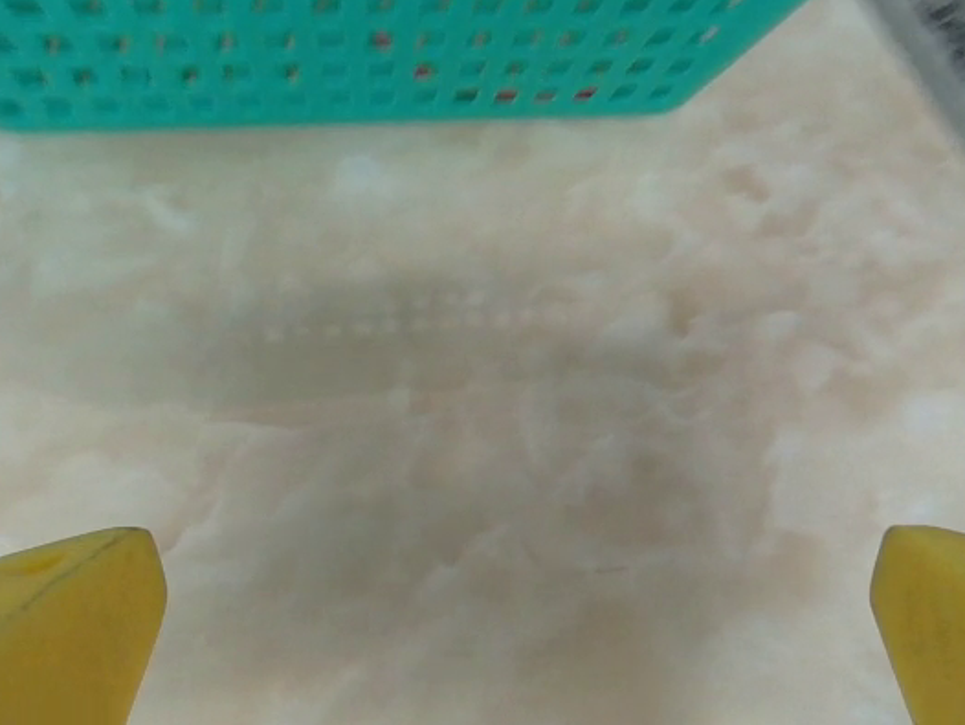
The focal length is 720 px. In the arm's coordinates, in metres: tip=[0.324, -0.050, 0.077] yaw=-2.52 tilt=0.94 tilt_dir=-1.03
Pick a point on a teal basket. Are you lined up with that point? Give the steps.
Teal basket: pixel (388, 10)
Spot straight below the gripper: (481, 606)
Gap right in the image ≈ -0.025 m
Gap up in the image ≈ 0.100 m
Image right, in the arm's axes = (cos(yaw), sin(yaw)) = (cos(-2.52), sin(-2.52)) = (-0.813, -0.582)
Image up, in the arm's axes = (-sin(yaw), cos(yaw)) = (0.582, -0.813)
Move = gap right · image right + gap up · image up = -0.025 · (-0.813, -0.582) + 0.100 · (0.582, -0.813) = (0.079, -0.067) m
Target = tip + move = (0.324, -0.050) + (0.079, -0.067) = (0.403, -0.117) m
Distance to move = √(0.079² + (-0.067)²) = 0.104 m
Lined up (within 0.02 m)? 0.104 ≥ 0.02, so no
